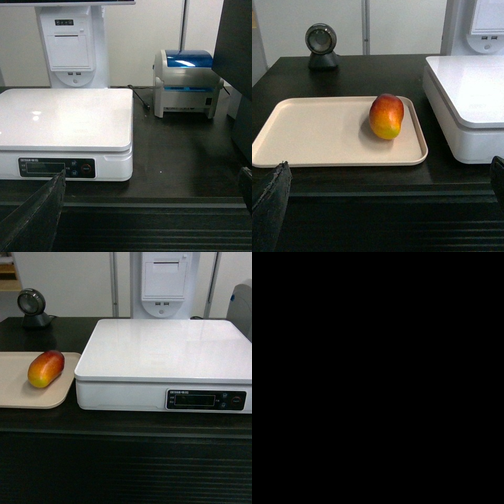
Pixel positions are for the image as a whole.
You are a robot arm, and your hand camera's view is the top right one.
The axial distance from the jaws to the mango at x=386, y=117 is 29cm.
